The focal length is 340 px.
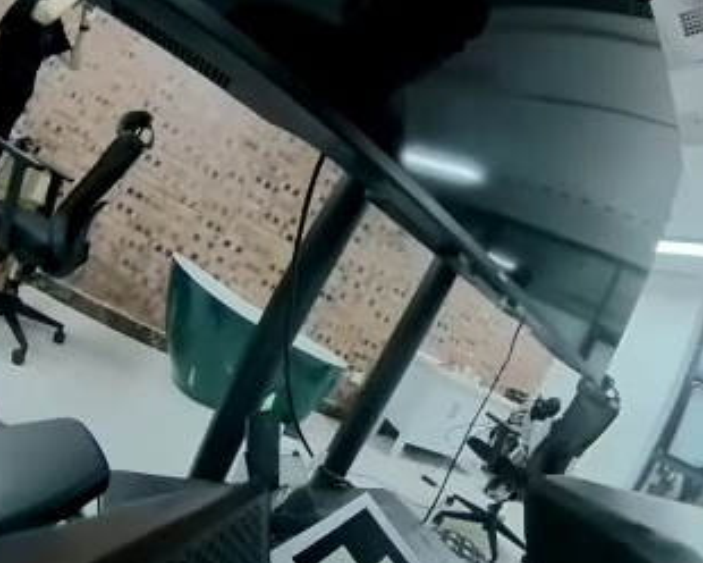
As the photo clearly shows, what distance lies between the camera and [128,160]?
144.1cm

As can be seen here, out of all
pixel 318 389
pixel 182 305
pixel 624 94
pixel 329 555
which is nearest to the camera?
pixel 329 555

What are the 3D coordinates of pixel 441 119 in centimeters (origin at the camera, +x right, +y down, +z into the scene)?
(7.3, -14.0, 27.5)

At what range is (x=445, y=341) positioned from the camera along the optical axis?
117.95 inches

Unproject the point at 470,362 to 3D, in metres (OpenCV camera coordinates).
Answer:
(1.150, 0.779, 3.121)

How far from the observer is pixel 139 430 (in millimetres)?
1350

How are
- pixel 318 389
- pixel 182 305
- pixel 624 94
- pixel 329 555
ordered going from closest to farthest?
pixel 329 555 < pixel 624 94 < pixel 182 305 < pixel 318 389

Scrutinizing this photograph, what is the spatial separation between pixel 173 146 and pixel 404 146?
8.002 ft

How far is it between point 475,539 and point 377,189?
2085 mm

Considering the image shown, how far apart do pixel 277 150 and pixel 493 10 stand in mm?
2338

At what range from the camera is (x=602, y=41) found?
370 mm

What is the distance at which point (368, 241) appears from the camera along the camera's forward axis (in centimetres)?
268.4

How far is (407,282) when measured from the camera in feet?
9.267

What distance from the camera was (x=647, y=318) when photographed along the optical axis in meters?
2.780

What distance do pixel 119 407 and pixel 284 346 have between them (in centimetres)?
151.3

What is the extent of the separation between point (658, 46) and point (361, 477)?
89.44 inches

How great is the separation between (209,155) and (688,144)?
3.110 meters

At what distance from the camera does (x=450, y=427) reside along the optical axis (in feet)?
8.329

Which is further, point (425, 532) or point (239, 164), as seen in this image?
point (239, 164)

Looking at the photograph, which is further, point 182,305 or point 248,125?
point 248,125

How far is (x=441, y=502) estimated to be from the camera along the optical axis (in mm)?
1921

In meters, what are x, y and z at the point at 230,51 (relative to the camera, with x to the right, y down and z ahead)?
(-0.076, -0.140, 0.190)
